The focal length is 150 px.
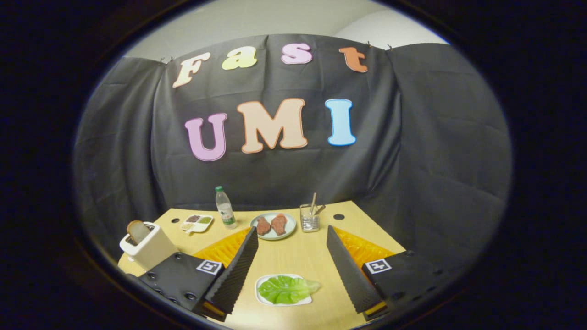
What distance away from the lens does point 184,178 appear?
0.771 meters

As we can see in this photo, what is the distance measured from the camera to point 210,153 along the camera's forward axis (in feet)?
2.508

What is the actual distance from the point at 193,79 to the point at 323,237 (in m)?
1.255

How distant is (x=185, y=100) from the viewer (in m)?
0.637

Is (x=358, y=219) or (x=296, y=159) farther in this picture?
(x=296, y=159)

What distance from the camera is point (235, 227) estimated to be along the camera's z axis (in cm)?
62.1

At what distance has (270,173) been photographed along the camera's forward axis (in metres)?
0.843

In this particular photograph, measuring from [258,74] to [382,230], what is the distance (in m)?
1.126

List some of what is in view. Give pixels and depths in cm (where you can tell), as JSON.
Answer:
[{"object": "small white tray", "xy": [259, 297]}, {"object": "clear cup", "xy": [310, 219]}, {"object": "small divided dish", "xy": [197, 223], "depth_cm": 57.7}, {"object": "leafy greens", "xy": [288, 289]}, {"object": "water bottle", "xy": [225, 207]}, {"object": "round plate", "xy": [274, 237], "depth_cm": 52.9}]

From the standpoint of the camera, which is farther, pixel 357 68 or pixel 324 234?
pixel 357 68

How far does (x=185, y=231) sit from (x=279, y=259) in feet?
1.596

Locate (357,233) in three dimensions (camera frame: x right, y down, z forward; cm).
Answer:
(26.0, 31.2, 56.4)

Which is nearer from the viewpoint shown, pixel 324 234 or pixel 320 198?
pixel 324 234

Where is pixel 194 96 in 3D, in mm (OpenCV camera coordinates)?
(-630, -521, 642)

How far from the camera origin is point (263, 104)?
725 millimetres

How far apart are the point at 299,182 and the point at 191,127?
0.771 meters

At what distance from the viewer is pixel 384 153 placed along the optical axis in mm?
777

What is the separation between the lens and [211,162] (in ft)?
2.560
